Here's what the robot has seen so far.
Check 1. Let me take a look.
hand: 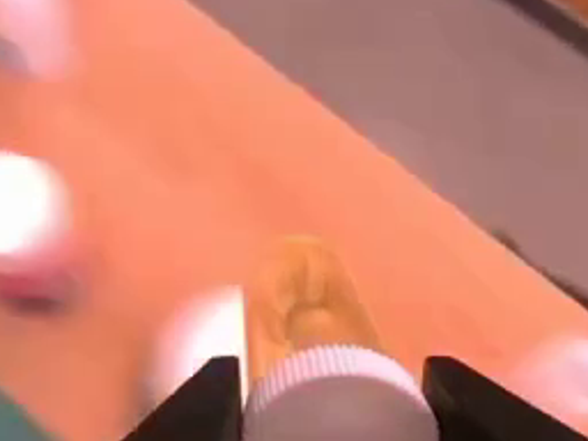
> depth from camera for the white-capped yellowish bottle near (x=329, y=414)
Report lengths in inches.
I'd estimate 3 inches.
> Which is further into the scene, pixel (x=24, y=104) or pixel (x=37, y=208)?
Looks like pixel (x=24, y=104).
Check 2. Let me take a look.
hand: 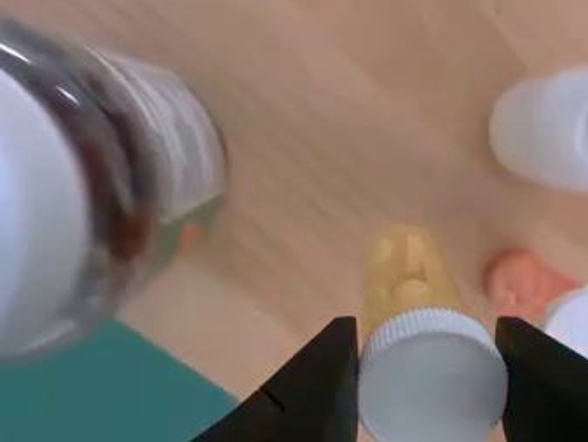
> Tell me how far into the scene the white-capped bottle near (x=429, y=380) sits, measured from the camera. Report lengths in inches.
3 inches.
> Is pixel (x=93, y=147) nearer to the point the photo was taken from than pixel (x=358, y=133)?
Yep
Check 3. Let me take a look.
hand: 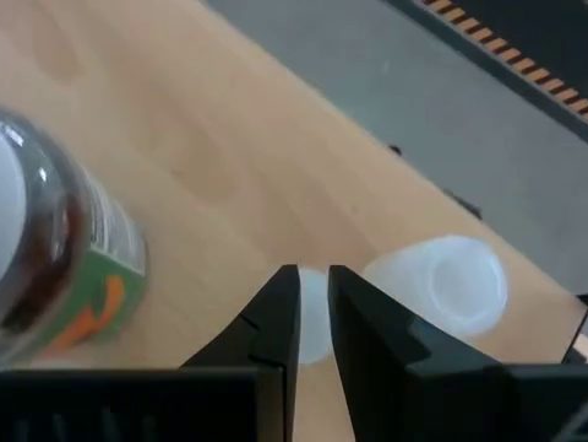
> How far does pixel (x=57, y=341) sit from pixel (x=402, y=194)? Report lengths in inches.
Somewhere around 6 inches.
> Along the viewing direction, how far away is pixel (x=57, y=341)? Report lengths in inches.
4 inches from the camera.
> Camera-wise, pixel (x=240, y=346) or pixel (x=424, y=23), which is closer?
Should be pixel (x=240, y=346).
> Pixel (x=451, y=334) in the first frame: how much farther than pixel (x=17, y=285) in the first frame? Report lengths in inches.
About 3 inches.
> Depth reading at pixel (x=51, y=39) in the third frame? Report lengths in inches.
Pixel (x=51, y=39) in the third frame sits about 7 inches away.
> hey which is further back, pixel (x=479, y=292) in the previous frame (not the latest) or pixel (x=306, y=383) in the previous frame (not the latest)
I'd go with pixel (x=479, y=292) in the previous frame (not the latest).
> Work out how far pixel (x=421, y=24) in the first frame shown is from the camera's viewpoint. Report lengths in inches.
Roughly 67 inches.
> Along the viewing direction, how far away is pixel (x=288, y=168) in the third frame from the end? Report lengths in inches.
Maybe 14 inches.
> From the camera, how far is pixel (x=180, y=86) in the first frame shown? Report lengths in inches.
Looks like 14 inches.
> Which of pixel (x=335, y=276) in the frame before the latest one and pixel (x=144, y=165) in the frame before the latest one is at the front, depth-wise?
The nearer one is pixel (x=144, y=165) in the frame before the latest one.
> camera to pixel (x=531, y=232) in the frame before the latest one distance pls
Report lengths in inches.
Roughly 8 inches from the viewpoint.
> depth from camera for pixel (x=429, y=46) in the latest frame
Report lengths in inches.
Estimated at 58 inches.
